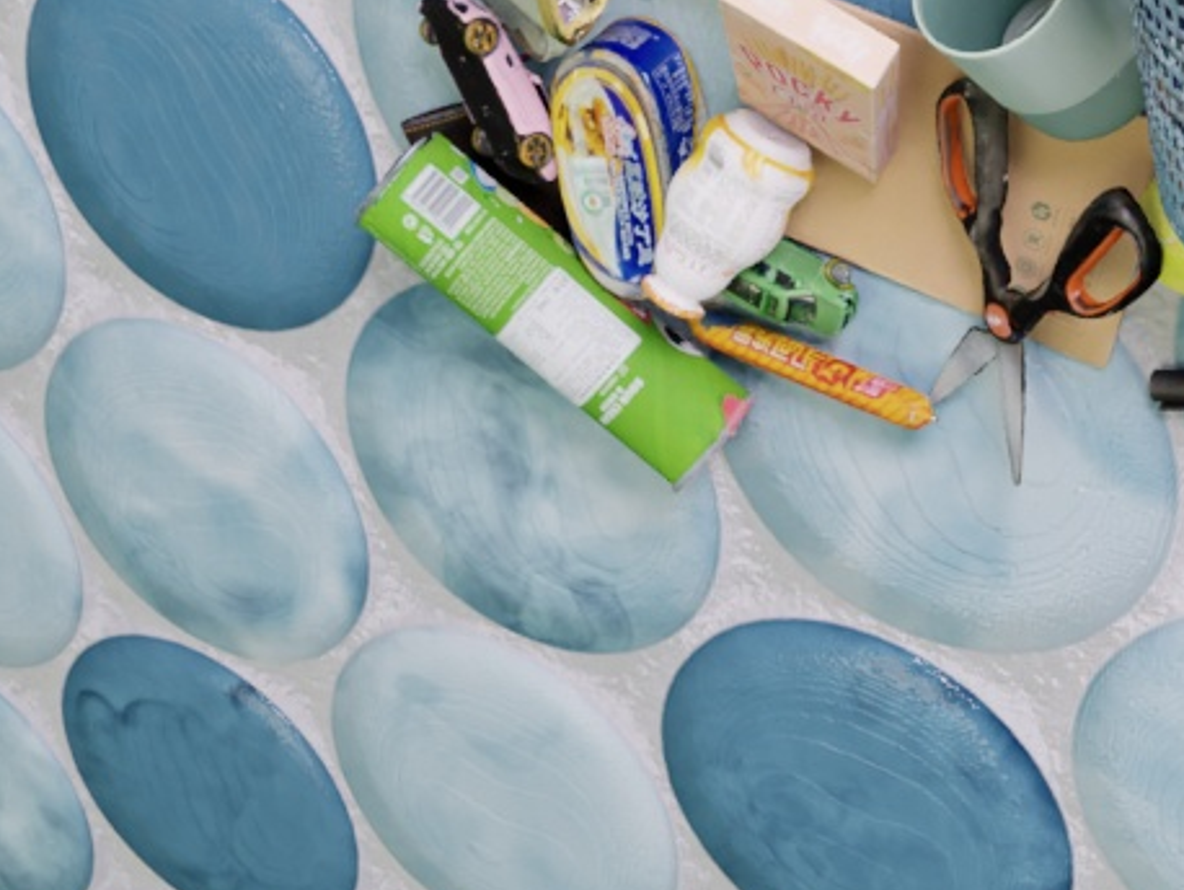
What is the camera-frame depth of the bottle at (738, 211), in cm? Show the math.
Opposite edges: (780, 126), (664, 307)
Real span parallel to the image plane ≈ 11.0 cm
Span in pixels = √((780 − 664)² + (307 − 126)²) = 215 px
Focal length ≈ 2370 px
Depth = focal length × real span / span in pixels = 2370 × 11.0 / 215 = 121.3 cm
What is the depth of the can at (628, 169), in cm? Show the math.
Opposite edges: (664, 29), (586, 265)
Real span parallel to the image plane ≈ 13.3 cm
Span in pixels = √((664 − 586)² + (265 − 29)²) = 249 px
Depth = focal length × real span / span in pixels = 2370 × 13.3 / 249 = 126.6 cm
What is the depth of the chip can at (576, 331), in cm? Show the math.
Opposite edges: (389, 172), (716, 446)
Real span parallel to the image plane ≈ 23.6 cm
Span in pixels = √((716 − 389)² + (446 − 172)²) = 427 px
Depth = focal length × real span / span in pixels = 2370 × 23.6 / 427 = 131.0 cm
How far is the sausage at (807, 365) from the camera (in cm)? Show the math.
Opposite edges: (685, 317), (934, 417)
Real span parallel to the image plane ≈ 14.5 cm
Span in pixels = √((934 − 685)² + (417 − 317)²) = 268 px
Depth = focal length × real span / span in pixels = 2370 × 14.5 / 268 = 128.2 cm
